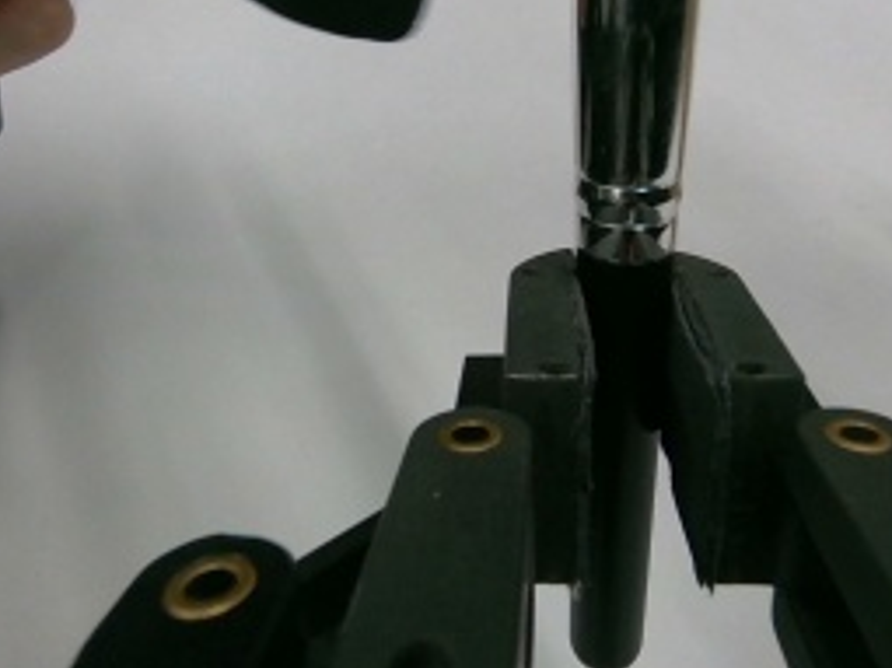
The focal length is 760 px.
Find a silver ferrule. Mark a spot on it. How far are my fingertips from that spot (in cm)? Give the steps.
Where the fingertips would meet: at (610, 327), depth ≈ 11.2 cm
Silver ferrule: at (631, 19), depth ≈ 6.8 cm
Forward = object depth - fingertip depth = 6.8 - 11.2 = -4.4 cm
Right of the fingertips ≈ -0.2 cm
Down from the fingertips ≈ -3.1 cm
Straight-line distance = sqrt(forward^2 + right^2 + down^2) = sqrt((-4.4)^2 + (-0.2)^2 + (-3.1)^2) = 5.4 cm
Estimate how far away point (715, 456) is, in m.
0.077
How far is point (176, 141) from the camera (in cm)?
28.7
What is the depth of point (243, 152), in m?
0.284
